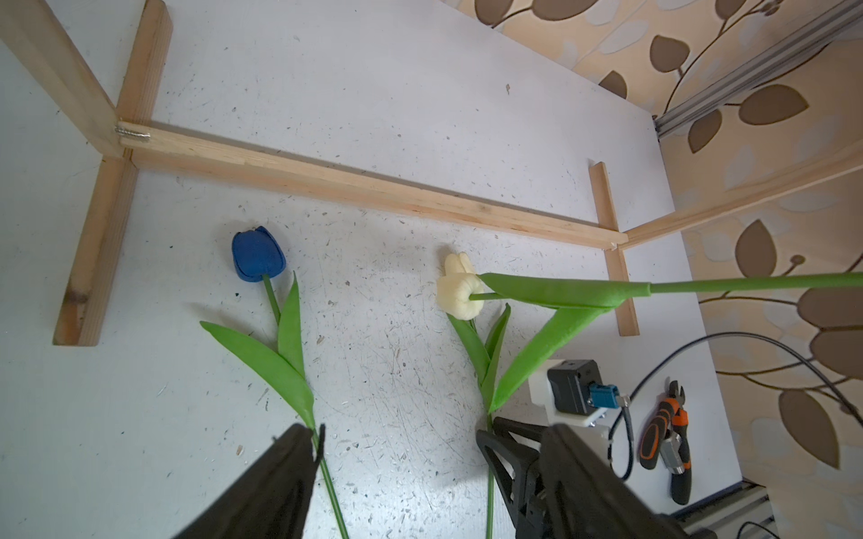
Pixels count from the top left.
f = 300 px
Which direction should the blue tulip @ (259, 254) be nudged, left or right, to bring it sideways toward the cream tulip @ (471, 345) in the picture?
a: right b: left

a

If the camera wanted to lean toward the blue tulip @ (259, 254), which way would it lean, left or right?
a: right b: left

b

